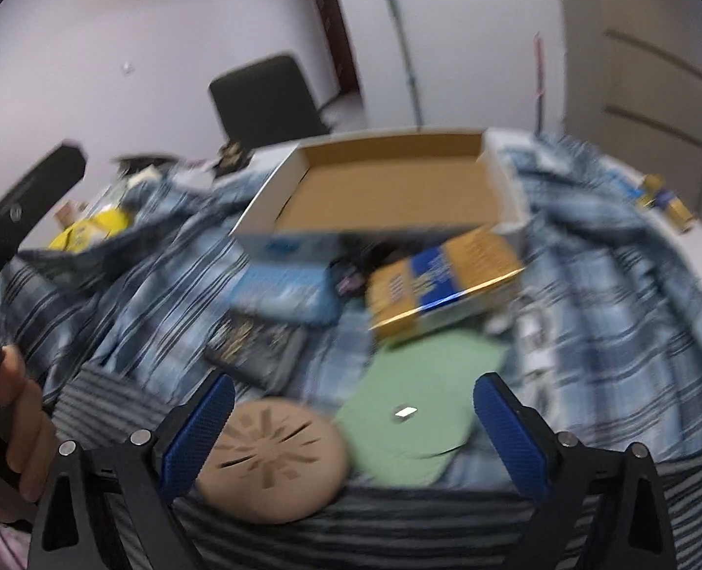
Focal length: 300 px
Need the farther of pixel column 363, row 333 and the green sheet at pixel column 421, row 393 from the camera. Between pixel column 363, row 333 and the green sheet at pixel column 421, row 393, the more distant from the lens is pixel column 363, row 333.
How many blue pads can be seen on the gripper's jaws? There are two blue pads, one on each jaw.
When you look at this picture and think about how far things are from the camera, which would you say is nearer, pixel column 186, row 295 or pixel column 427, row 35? The nearer to the camera, of pixel column 186, row 295 and pixel column 427, row 35, is pixel column 186, row 295.
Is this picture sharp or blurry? The picture is rather blurry, with soft detail across much of the scene.
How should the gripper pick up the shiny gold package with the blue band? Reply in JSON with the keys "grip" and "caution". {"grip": "close the jaws gently on two opposite sides", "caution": "avoid squeezing hard, as the package could be crushed"}
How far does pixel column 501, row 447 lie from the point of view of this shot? Along the camera's viewing axis, pixel column 501, row 447 is 77 mm out.
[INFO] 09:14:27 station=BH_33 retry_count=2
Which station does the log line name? Station BH_33
